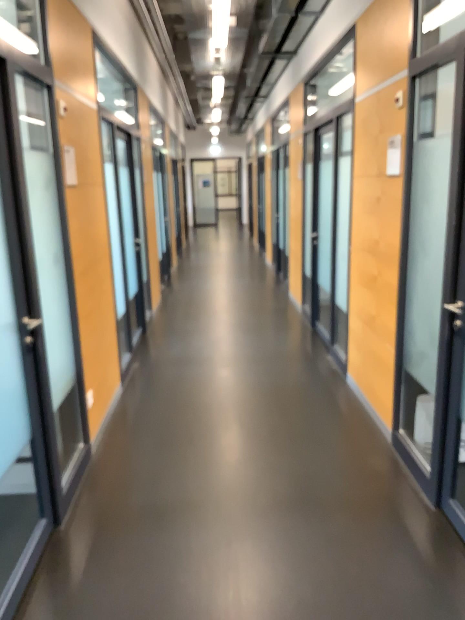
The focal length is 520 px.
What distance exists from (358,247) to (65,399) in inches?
88.2

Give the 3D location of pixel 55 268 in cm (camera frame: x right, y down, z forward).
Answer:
(-89, -17, 266)

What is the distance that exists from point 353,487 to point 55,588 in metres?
1.50

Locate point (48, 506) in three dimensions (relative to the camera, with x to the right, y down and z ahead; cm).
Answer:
(-84, 93, 240)

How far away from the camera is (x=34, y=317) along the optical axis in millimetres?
2211

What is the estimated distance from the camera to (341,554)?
2240mm

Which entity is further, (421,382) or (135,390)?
(135,390)

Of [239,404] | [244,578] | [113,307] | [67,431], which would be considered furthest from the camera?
[113,307]

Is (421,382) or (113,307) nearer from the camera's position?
(421,382)

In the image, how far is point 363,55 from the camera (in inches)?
137

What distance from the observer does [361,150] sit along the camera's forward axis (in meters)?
3.61

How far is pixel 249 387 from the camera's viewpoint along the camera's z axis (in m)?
4.07

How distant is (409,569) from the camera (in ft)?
7.04

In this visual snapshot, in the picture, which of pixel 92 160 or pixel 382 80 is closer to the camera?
pixel 382 80

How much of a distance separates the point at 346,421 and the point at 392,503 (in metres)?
0.92

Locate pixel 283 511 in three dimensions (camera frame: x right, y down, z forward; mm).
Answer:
(253, 1015, 2561)

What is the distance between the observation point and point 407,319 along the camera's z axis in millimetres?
2975

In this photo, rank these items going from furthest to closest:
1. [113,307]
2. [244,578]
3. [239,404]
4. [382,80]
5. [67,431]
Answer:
[113,307], [239,404], [382,80], [67,431], [244,578]

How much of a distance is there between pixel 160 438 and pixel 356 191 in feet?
7.15

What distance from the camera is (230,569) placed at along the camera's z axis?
218 centimetres

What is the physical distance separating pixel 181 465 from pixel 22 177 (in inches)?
69.7

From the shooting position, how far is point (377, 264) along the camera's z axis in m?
3.25

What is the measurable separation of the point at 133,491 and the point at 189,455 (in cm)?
44
